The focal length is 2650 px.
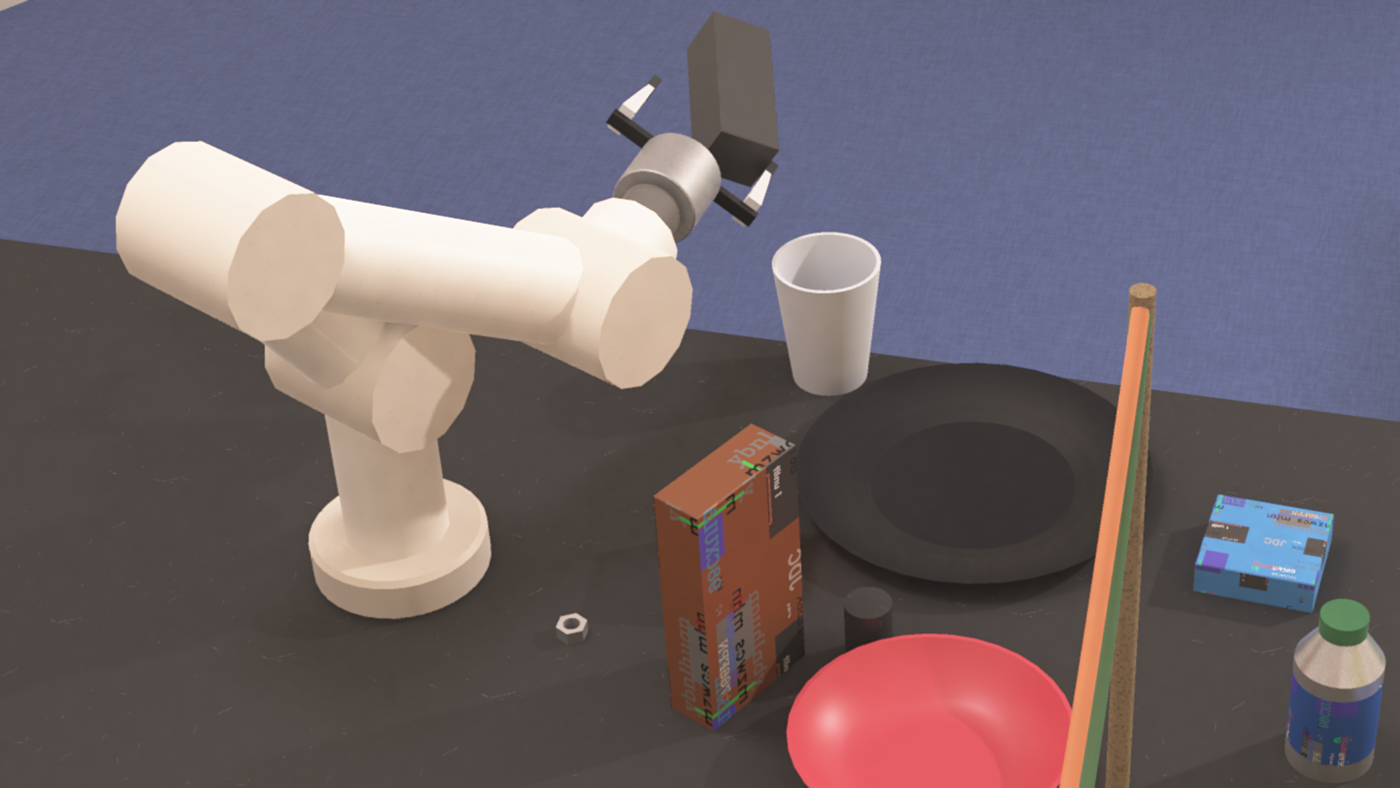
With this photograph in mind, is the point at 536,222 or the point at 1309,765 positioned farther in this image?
the point at 536,222

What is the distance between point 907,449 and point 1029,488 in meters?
0.101

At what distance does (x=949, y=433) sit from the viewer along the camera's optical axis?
1996 millimetres

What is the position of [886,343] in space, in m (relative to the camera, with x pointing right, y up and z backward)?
(0.255, 0.069, -3.616)

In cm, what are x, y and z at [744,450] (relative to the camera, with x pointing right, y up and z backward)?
(2.9, -3.6, -170.1)

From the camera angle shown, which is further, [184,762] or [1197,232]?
[1197,232]

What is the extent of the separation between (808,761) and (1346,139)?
251.9 centimetres

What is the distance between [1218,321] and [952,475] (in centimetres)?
174.5

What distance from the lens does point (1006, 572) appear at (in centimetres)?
184.6

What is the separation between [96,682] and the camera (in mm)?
1832

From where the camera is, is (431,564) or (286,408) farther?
(286,408)

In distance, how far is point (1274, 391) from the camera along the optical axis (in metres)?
3.479

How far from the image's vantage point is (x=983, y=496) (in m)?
1.934

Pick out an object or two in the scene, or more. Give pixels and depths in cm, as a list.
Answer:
- box [730,575]: 170.2 cm
- bottle [1335,696]: 164.5 cm

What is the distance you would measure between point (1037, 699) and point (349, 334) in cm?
50.8

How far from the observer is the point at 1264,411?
2.002 m

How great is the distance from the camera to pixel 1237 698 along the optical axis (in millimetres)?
1755

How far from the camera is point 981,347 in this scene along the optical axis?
359.6 cm
